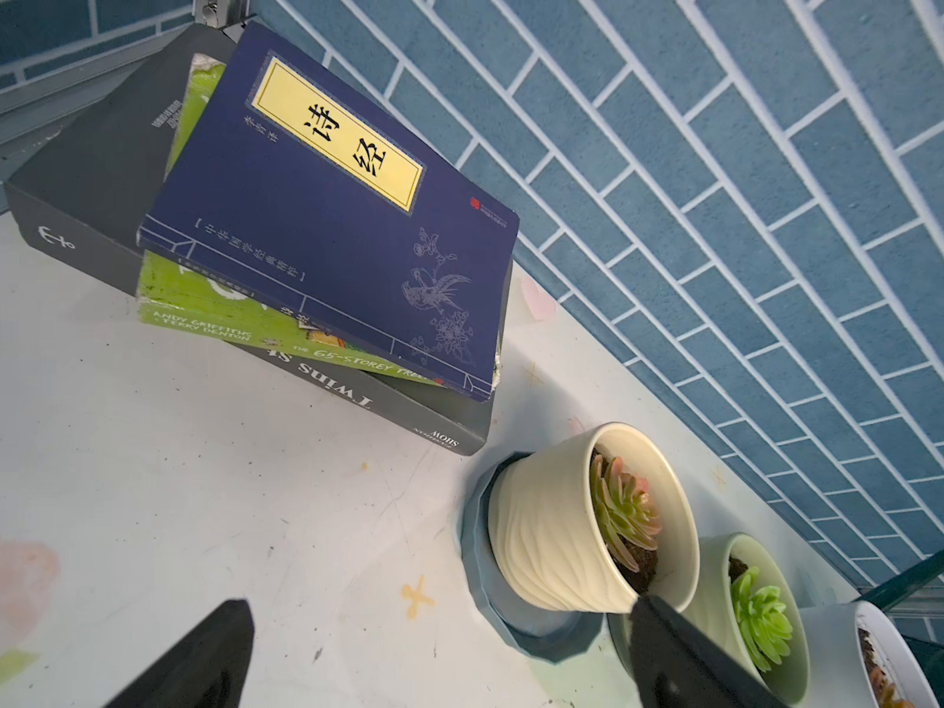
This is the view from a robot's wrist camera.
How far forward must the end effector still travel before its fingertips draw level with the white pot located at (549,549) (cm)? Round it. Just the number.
10

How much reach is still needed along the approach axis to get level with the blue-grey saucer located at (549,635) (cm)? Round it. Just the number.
11

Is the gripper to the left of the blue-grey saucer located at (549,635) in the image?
yes

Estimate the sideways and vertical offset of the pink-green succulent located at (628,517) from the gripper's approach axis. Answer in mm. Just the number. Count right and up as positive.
113, -90

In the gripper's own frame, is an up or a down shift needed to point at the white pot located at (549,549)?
down

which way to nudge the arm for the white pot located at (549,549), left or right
right

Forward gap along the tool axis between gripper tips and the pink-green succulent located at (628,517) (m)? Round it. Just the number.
0.11

